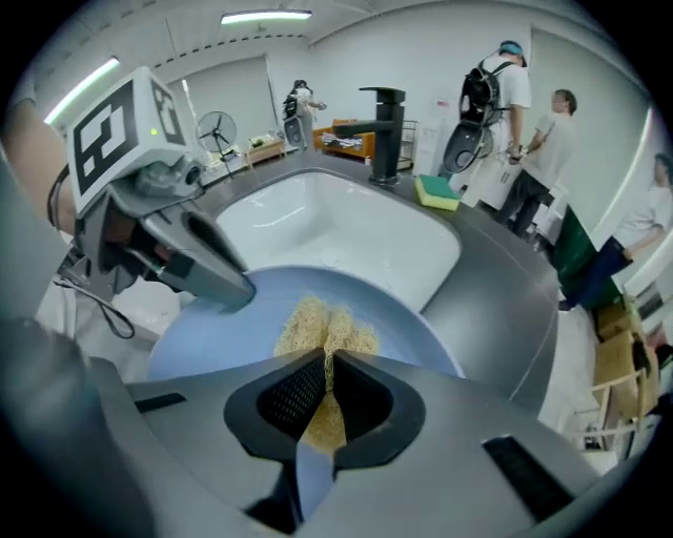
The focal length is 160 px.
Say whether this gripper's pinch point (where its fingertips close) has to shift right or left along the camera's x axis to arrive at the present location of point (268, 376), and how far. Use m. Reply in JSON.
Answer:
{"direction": "left", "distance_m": 0.024}

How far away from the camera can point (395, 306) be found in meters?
0.120

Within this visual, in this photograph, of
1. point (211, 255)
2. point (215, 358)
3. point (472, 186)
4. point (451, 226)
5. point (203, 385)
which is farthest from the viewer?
point (472, 186)

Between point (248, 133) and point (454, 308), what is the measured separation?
4.316 metres

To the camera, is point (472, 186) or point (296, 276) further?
point (472, 186)

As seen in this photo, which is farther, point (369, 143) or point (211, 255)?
point (369, 143)

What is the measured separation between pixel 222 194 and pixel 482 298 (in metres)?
0.612

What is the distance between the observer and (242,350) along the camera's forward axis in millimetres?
134

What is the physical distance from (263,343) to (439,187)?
0.358 meters

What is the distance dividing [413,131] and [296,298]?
2.932 metres

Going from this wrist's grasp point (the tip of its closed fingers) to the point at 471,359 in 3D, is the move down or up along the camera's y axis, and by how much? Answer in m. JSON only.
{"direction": "down", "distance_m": 0.027}

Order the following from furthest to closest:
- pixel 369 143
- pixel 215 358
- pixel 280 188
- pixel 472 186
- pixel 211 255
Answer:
pixel 369 143 > pixel 472 186 > pixel 280 188 > pixel 215 358 > pixel 211 255

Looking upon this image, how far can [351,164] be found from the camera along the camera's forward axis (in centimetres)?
39.6

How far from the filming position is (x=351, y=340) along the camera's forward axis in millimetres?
113

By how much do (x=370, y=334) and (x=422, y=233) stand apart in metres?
0.217

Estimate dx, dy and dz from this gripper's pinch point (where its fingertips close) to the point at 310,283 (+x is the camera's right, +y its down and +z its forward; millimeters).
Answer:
(-14, -42, 31)

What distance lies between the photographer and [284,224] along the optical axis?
39.4 cm

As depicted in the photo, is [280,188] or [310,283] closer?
[310,283]

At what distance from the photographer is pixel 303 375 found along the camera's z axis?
78mm

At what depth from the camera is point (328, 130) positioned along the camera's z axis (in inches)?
109.69

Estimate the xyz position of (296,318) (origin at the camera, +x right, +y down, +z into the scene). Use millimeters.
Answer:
(-31, 39, 124)

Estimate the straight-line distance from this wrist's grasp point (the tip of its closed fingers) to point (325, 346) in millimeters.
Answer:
5

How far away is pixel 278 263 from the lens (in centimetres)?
38.5

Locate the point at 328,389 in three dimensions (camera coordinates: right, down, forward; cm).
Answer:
(-0.4, 8.9, 10.3)

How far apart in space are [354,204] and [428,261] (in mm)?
208

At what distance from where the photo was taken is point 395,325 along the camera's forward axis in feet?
0.395

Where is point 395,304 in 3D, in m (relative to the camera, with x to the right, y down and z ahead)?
(0.049, 0.026, 0.120)
